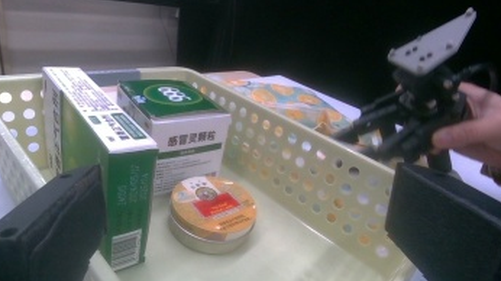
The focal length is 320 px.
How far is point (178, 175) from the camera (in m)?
0.283
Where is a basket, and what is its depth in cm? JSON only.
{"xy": [319, 271], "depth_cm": 24.3}
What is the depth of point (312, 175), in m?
0.275
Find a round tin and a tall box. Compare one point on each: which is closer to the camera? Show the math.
Round tin: pixel (212, 217), depth ≈ 23.7 cm
Tall box: pixel (93, 133), depth ≈ 17.6 cm
Depths: 17.6 < 23.7
Answer: tall box
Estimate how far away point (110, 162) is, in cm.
16.5
